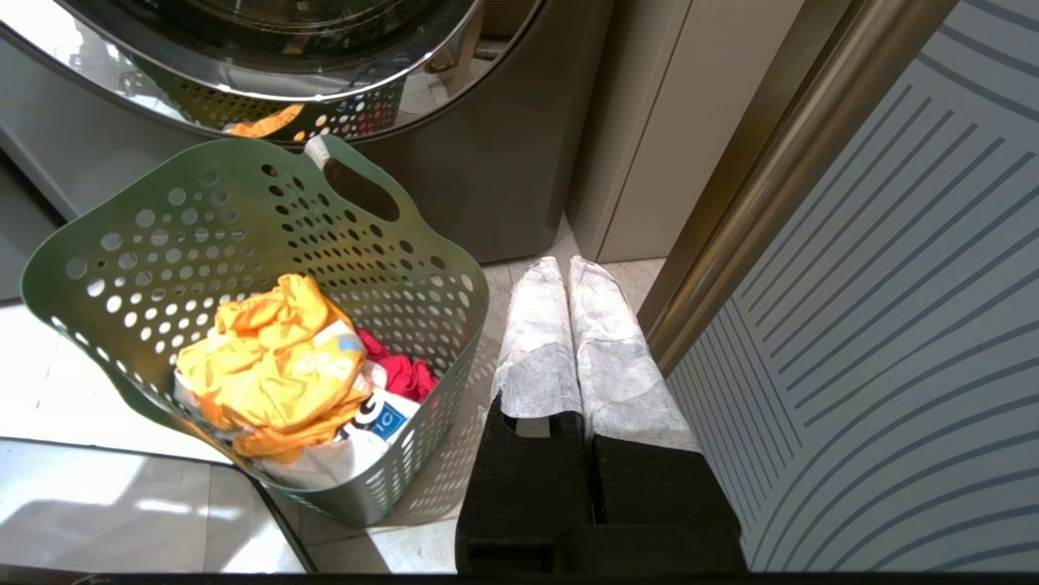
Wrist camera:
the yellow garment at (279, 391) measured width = 19.9 centimeters
